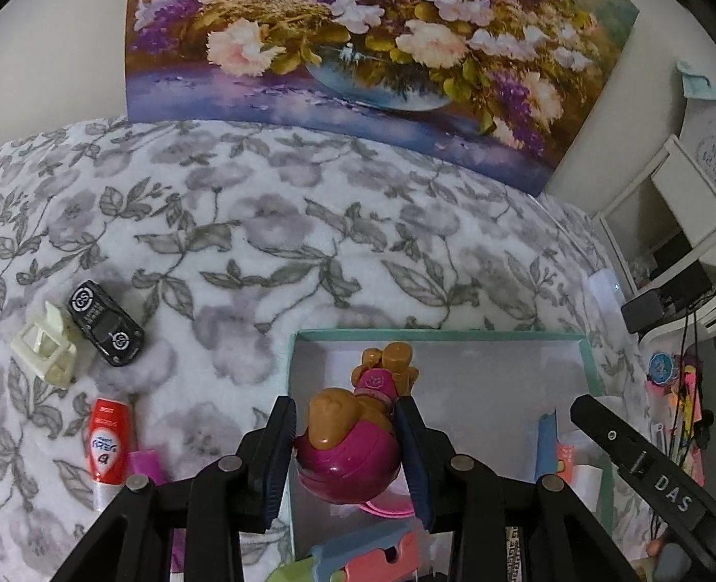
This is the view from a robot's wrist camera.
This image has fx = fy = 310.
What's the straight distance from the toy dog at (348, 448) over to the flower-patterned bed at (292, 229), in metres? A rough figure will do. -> Looks like 0.20 m.
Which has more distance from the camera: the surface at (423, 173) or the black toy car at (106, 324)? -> My answer is the surface at (423, 173).
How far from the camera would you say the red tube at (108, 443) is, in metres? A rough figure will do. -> Somewhere near 0.12 m.
